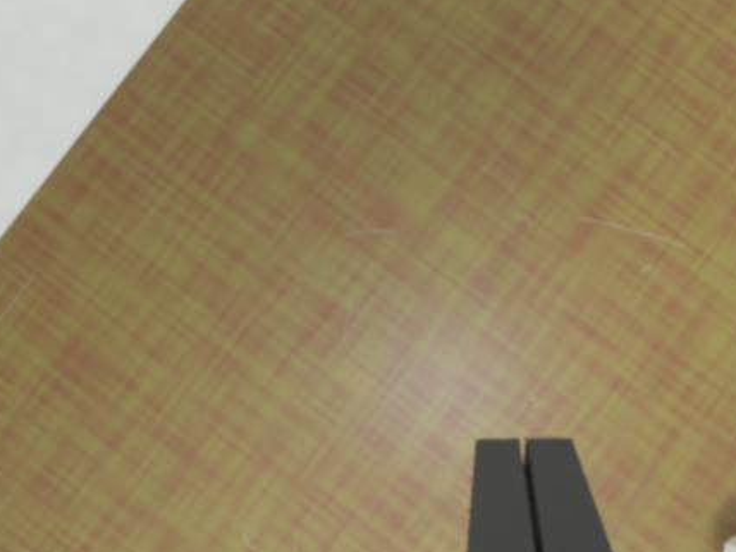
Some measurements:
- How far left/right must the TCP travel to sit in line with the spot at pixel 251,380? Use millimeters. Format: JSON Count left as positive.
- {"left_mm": 62}
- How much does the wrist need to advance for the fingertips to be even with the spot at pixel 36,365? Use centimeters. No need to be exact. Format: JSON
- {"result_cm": 9}
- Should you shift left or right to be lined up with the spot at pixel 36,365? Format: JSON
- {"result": "left"}
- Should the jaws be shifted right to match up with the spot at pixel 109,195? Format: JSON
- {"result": false}
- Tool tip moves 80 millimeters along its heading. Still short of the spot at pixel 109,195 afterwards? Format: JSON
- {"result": true}
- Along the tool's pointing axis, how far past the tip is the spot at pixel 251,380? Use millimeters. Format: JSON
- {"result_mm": 91}
